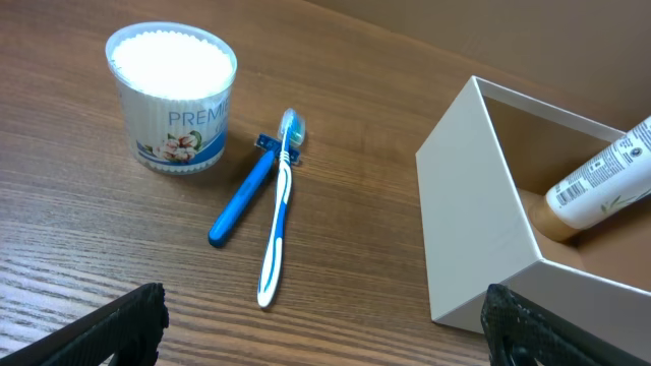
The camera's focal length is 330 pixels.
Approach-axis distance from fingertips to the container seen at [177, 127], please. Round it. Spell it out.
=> Six inches.
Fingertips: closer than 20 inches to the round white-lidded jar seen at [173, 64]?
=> Yes.
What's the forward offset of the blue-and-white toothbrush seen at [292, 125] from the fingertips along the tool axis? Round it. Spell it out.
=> Nine inches.
